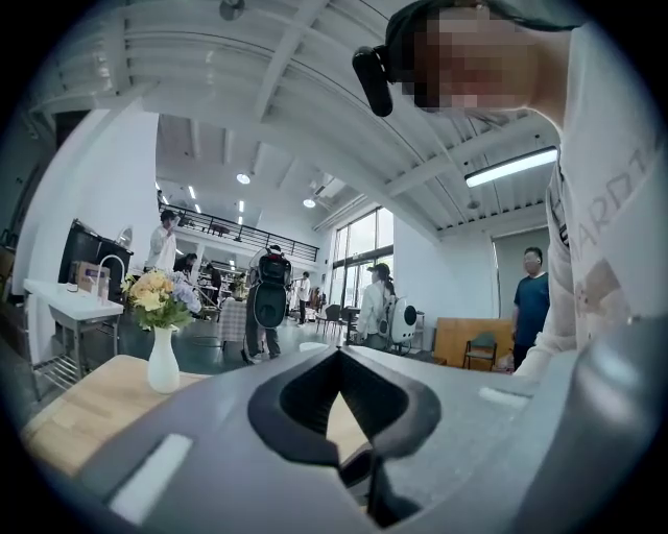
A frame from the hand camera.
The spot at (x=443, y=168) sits 1.45 m from the camera.
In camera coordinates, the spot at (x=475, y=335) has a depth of 2.11 m.
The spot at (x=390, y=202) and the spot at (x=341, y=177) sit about 0.83 m from each other.
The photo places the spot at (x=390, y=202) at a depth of 2.15 m.
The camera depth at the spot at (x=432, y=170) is 1.53 m.
